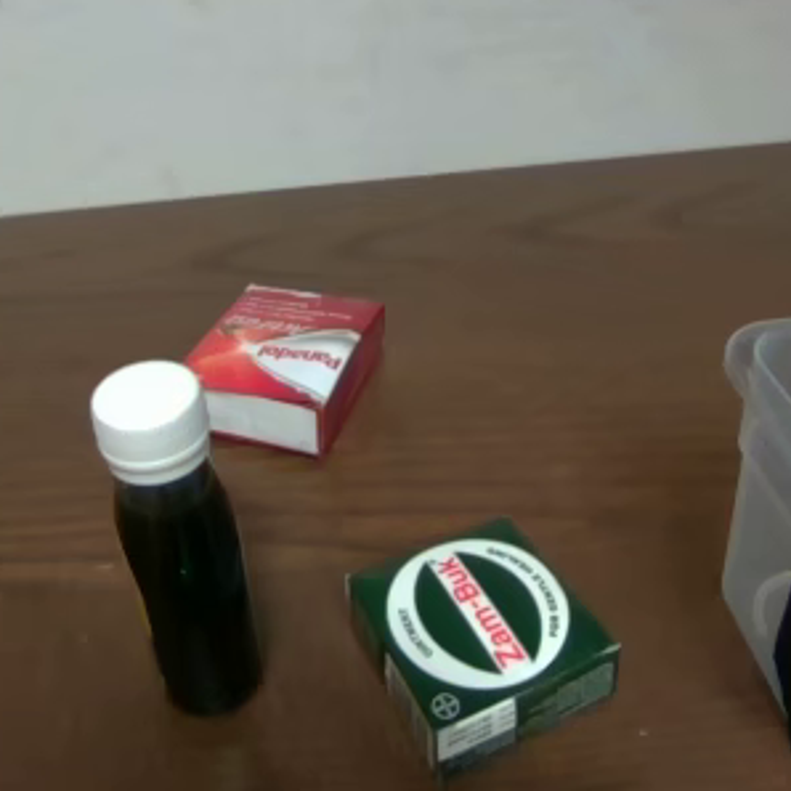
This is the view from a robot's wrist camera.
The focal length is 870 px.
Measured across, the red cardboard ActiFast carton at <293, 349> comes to 3 inches.
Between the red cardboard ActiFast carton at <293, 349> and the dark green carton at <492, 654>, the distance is 7 inches.
